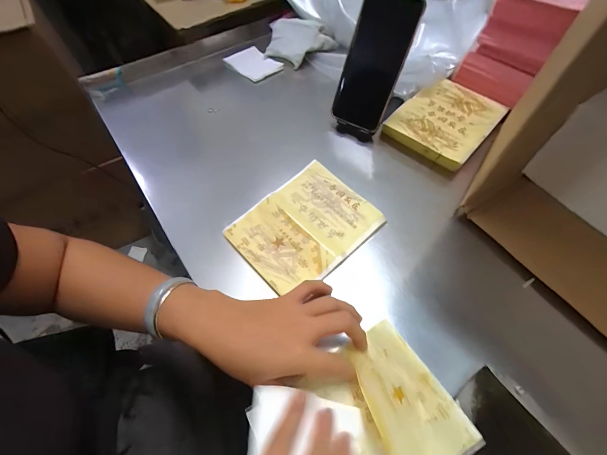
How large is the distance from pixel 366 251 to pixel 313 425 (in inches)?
12.82

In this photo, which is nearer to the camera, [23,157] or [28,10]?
[28,10]

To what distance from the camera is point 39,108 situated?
2.235 ft

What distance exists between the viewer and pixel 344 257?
34.3cm

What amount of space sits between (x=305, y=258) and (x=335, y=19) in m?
0.461

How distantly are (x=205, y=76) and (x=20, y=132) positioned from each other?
507 mm

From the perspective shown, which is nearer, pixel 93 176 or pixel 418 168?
pixel 418 168

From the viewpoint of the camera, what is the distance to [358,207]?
37.2cm

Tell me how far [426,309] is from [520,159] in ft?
0.998

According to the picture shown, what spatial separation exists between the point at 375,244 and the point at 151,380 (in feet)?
1.251

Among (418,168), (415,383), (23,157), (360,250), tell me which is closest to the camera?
(415,383)

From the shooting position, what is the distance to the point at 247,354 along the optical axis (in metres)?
0.241

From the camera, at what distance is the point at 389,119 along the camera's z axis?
1.406 feet

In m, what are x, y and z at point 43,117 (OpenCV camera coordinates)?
(-0.613, -0.260, 0.698)

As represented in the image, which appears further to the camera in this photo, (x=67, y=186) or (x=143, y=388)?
(x=67, y=186)

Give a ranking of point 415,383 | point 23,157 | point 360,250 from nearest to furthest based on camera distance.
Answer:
point 415,383, point 360,250, point 23,157

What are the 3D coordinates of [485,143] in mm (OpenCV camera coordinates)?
(259, -120, 423)

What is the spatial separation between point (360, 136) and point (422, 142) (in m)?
0.090

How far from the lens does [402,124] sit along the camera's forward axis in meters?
0.420

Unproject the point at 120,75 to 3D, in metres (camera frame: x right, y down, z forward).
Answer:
(-0.318, -0.264, 0.513)

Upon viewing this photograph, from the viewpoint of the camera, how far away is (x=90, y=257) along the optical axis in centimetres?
30.0

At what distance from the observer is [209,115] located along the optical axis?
2.156 ft

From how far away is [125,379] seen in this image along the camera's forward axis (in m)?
0.351
